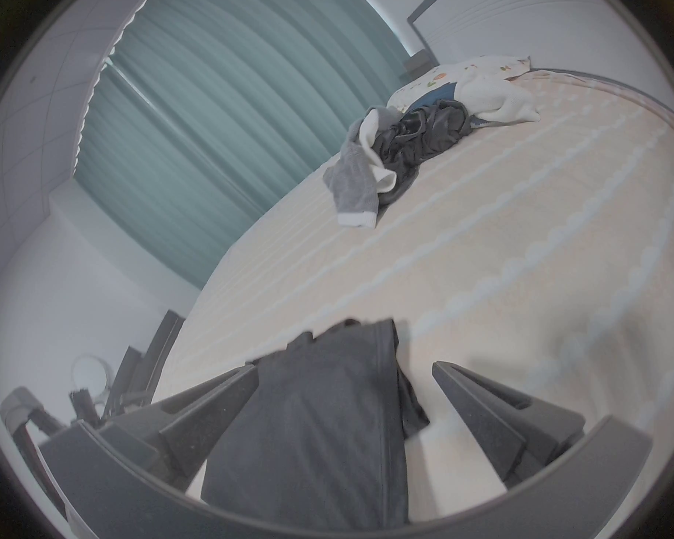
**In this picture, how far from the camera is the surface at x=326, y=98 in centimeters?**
Around 107.6 centimetres.

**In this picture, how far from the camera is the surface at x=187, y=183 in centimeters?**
Around 139.1 centimetres.

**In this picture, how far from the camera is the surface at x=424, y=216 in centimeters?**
Around 23.1 centimetres.

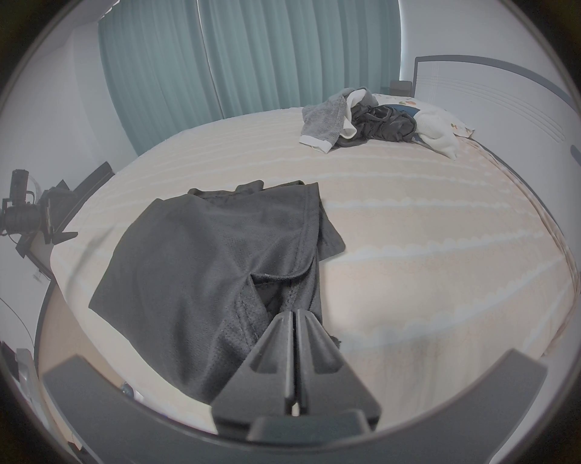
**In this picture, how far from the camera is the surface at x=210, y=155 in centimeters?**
Around 39.8 centimetres.

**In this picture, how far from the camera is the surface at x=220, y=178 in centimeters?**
Around 28.4 centimetres.

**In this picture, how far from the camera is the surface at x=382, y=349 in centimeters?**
Around 8.7 centimetres.

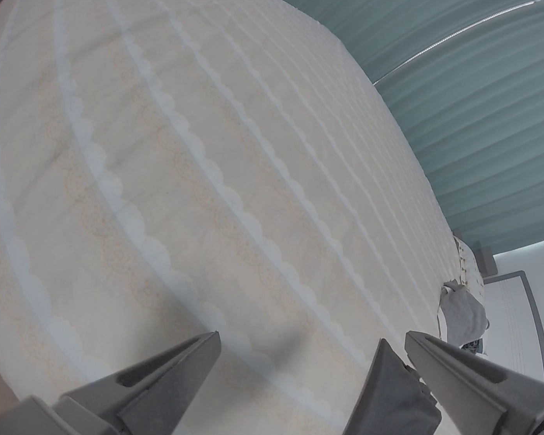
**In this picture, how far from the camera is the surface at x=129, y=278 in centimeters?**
Around 11.1 centimetres.

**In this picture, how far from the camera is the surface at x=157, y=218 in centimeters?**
Around 13.5 centimetres.

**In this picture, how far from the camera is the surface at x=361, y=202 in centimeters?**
Around 30.9 centimetres.

